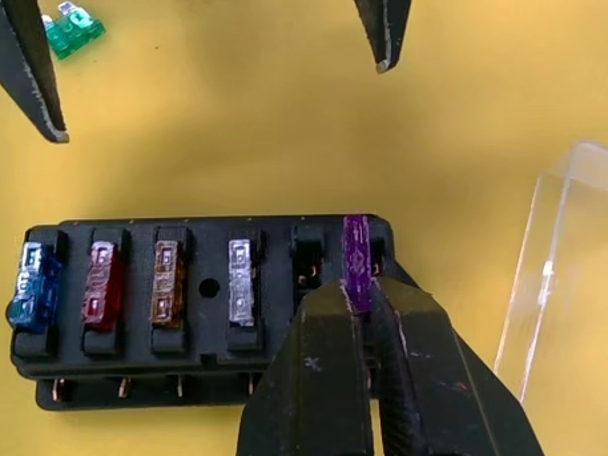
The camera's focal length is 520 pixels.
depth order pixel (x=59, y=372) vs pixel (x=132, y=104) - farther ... pixel (x=132, y=104)
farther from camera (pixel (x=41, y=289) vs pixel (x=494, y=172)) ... pixel (x=494, y=172)
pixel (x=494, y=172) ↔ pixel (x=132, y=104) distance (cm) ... 11.2
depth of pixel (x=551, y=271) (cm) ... 14.8
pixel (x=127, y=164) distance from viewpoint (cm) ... 15.4
